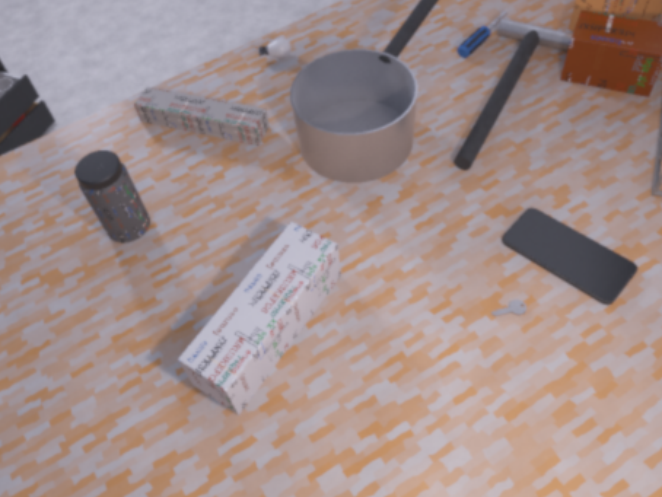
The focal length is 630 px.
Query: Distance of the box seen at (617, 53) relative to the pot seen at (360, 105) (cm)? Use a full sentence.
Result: The distance separating the pot seen at (360, 105) and the box seen at (617, 53) is roughly 36.0 cm.
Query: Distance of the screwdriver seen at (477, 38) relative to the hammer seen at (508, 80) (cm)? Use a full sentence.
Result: The distance separating the hammer seen at (508, 80) and the screwdriver seen at (477, 38) is roughly 11.1 cm.
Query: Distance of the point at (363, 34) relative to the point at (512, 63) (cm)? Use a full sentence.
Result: The distance separating the point at (512, 63) and the point at (363, 34) is roughly 25.4 cm.
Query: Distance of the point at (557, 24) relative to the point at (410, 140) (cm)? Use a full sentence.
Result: The distance separating the point at (410, 140) and the point at (557, 24) is roughly 37.4 cm.
